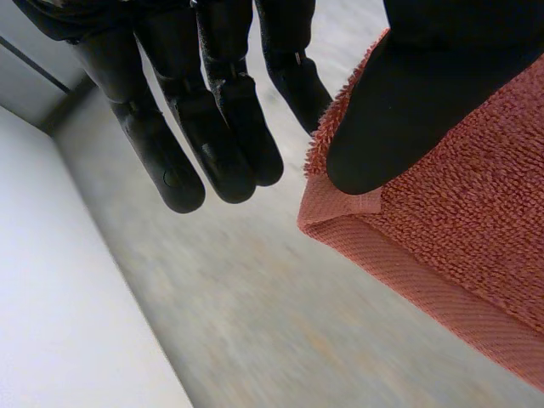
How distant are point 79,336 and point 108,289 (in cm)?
15.1

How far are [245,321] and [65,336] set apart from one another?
0.888ft

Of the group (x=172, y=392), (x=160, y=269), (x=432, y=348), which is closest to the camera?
(x=432, y=348)

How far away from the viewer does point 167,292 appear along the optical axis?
2.122 ft

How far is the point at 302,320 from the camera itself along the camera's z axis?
521 mm

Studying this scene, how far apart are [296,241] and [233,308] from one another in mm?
158

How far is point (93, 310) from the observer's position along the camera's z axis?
0.574 m

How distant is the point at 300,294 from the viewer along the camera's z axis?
0.538m

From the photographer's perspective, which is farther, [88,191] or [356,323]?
[88,191]

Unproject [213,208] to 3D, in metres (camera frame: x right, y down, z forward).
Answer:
(-0.121, 0.004, 0.687)

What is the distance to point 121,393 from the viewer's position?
0.479 metres

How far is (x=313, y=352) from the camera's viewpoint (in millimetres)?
494

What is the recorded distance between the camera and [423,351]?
0.438m

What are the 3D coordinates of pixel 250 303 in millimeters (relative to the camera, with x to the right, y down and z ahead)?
(-38, 163, 567)

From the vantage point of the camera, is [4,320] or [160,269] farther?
[160,269]

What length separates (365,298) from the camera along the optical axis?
496 mm

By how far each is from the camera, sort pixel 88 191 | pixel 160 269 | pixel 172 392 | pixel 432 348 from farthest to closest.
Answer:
pixel 88 191 > pixel 160 269 > pixel 172 392 > pixel 432 348

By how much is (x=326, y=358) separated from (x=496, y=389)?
20.8 centimetres

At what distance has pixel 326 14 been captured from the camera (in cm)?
77.8

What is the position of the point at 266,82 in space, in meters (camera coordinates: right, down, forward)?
(-0.015, -0.293, 0.781)

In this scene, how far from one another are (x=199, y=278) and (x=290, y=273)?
7.23 inches

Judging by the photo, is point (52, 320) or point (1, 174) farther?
point (1, 174)

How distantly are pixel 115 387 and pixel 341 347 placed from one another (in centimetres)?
33.2
